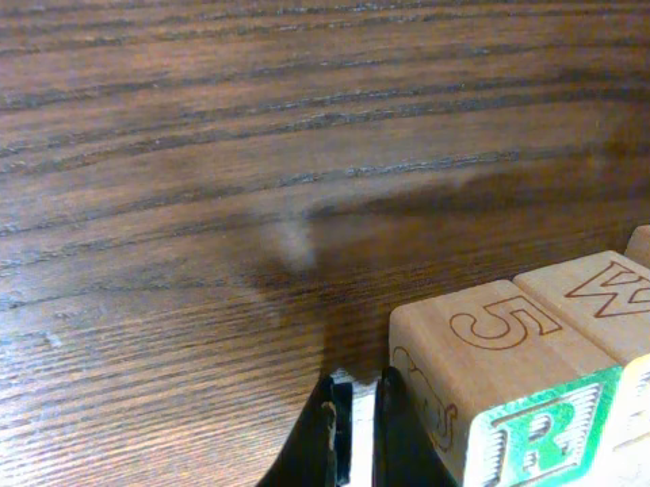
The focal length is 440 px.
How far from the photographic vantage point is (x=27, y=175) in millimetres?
64

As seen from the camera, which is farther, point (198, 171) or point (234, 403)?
point (234, 403)

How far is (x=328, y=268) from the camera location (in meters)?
0.084

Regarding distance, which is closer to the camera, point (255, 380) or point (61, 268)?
point (61, 268)

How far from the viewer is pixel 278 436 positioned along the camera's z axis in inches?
3.92

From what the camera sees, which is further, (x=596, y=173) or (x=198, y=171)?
(x=596, y=173)

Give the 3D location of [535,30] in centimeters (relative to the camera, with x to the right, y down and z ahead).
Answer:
(3.8, -3.8, 7.6)

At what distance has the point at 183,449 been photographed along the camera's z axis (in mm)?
93

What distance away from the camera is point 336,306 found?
0.089 m

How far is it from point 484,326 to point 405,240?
0.073ft

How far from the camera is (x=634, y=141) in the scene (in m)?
0.094

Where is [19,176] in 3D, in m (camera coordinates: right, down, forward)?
(-0.043, -0.009, 0.064)

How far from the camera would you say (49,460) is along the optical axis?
85mm

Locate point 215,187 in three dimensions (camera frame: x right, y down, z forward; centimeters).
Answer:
(-1.8, -0.9, 7.2)

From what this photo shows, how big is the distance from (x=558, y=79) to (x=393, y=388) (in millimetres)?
67

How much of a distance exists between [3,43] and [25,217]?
23mm

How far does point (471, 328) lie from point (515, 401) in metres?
0.018

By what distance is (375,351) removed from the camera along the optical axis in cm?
9.7

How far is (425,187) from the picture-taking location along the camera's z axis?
0.273 feet

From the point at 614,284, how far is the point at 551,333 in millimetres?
25

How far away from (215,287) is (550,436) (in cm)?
6.5
